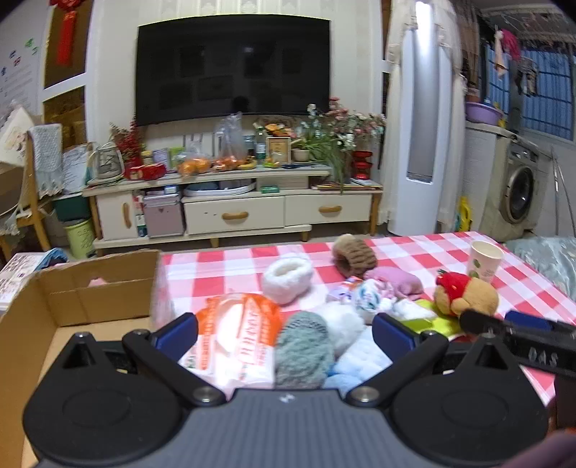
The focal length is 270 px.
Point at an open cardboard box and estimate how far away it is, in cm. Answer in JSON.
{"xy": [72, 299], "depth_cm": 28.8}
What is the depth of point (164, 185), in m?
1.27
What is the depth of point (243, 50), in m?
1.23
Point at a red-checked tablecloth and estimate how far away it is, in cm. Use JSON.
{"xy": [414, 248], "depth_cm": 55.0}
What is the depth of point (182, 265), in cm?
48.0
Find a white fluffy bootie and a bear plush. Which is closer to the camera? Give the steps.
White fluffy bootie: pixel (286, 277), depth ≈ 36.8 cm
Bear plush: pixel (464, 292), depth ≈ 29.3 cm
Compare the depths: 29.3 < 36.8
Answer: bear plush
